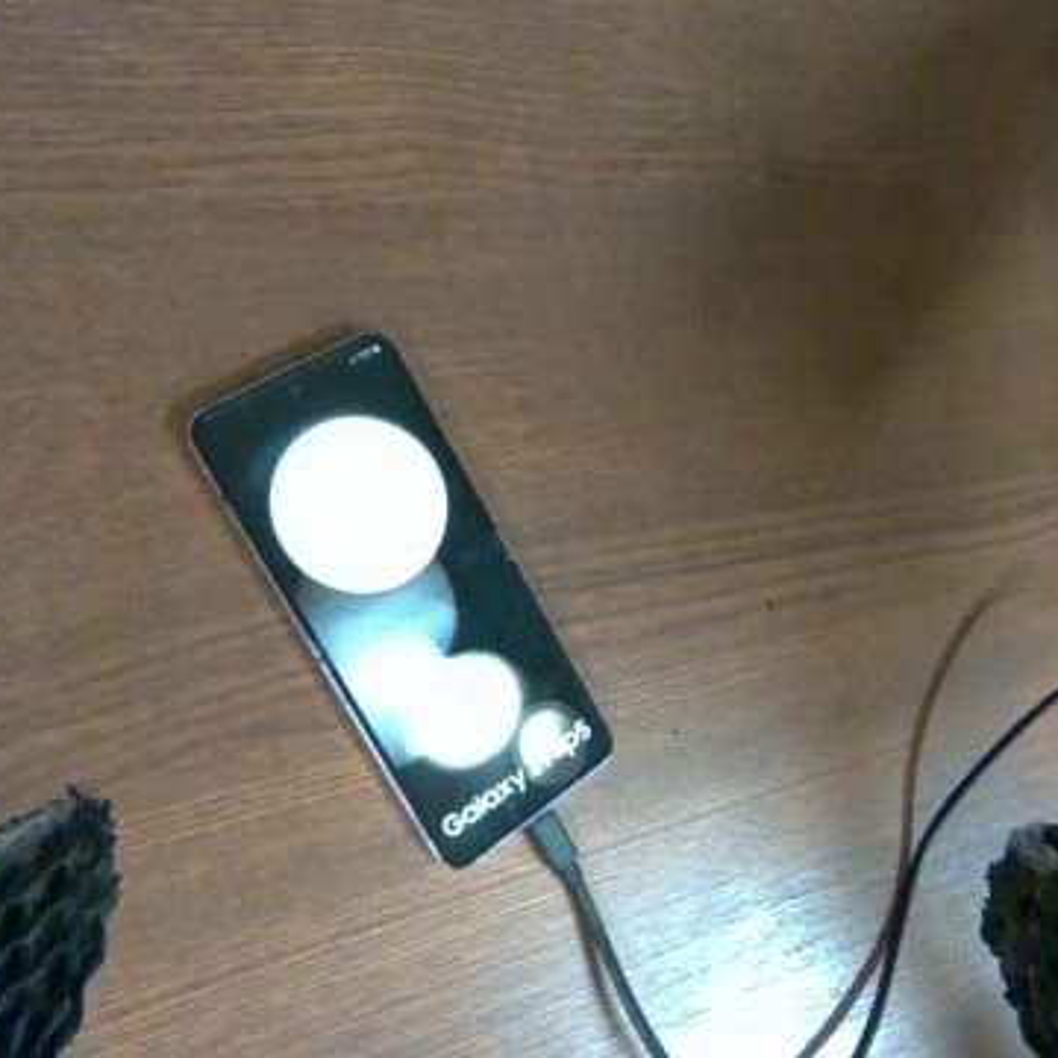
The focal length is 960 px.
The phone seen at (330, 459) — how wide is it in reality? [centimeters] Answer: ~7.0 cm.
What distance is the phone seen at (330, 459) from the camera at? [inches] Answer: ~11.8 in.
